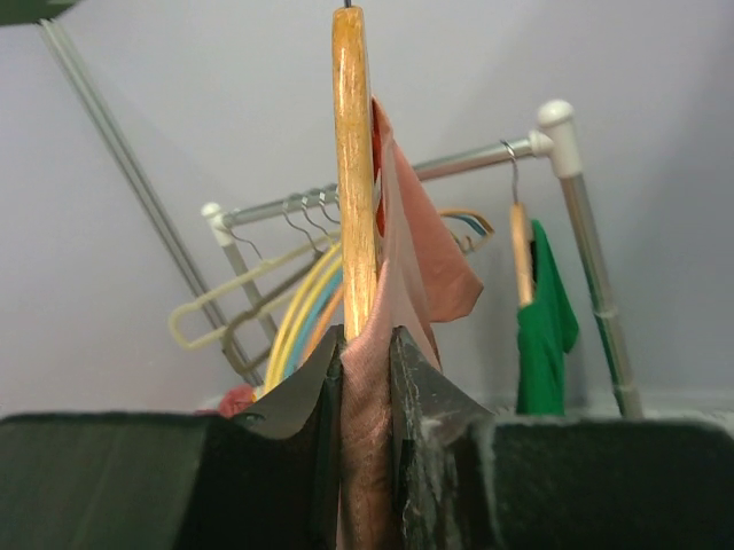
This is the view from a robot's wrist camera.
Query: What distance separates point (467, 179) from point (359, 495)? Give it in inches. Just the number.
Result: 25.9
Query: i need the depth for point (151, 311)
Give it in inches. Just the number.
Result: 38.3
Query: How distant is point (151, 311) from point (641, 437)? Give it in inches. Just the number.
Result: 42.0
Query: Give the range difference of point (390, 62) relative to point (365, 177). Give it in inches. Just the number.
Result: 20.9
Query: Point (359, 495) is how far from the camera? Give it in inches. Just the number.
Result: 4.4
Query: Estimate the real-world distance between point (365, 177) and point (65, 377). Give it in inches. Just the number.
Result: 35.2
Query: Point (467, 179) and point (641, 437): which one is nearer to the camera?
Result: point (641, 437)
